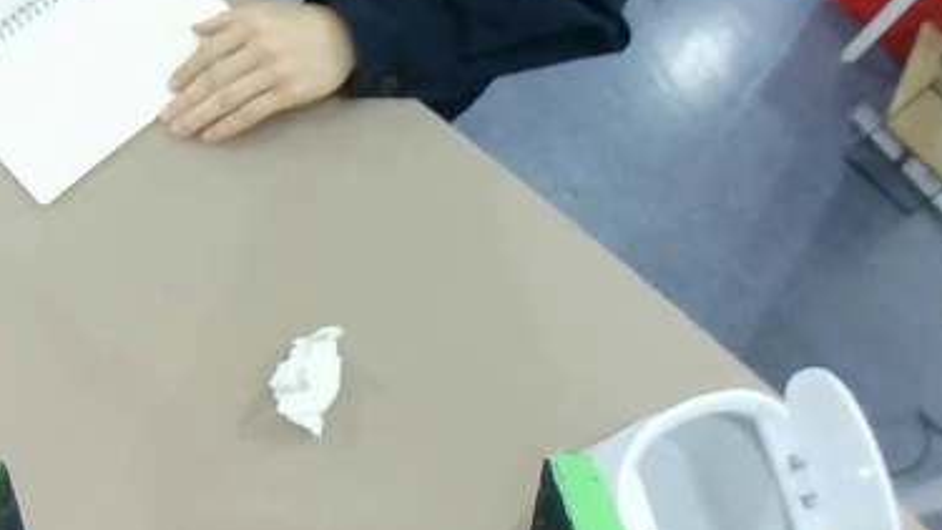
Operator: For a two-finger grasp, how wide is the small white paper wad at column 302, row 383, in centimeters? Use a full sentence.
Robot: For the small white paper wad at column 302, row 383, the width is 4.1 cm.
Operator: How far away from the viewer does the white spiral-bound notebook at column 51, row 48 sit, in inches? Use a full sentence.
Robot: From the lens, the white spiral-bound notebook at column 51, row 48 is about 25.9 in away.
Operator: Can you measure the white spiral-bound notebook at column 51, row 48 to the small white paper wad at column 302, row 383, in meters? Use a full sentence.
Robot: Measured point to point, the white spiral-bound notebook at column 51, row 48 and the small white paper wad at column 302, row 383 are 0.320 m apart.
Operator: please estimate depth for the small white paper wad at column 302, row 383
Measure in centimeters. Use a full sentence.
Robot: The distance between the lens and the small white paper wad at column 302, row 383 is 58.3 cm.
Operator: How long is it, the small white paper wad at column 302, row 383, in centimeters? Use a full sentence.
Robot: In the real world, the longest dimension of the small white paper wad at column 302, row 383 is about 6.5 cm.
